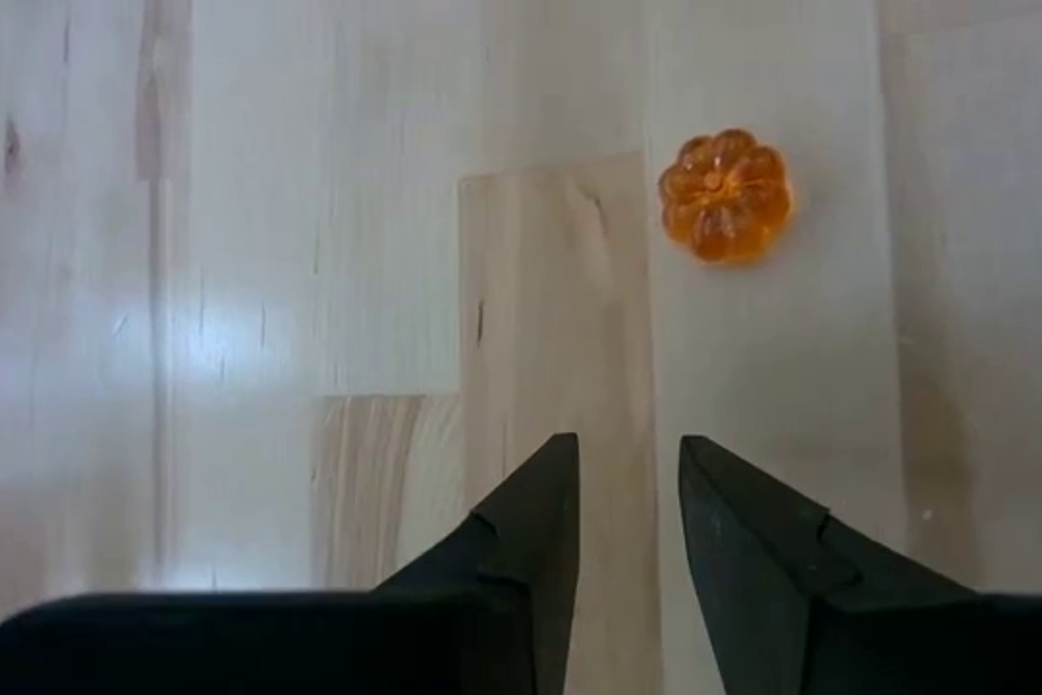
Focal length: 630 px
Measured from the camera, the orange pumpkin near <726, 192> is 11.0cm away.
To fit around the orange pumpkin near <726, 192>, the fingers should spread 2.3cm.
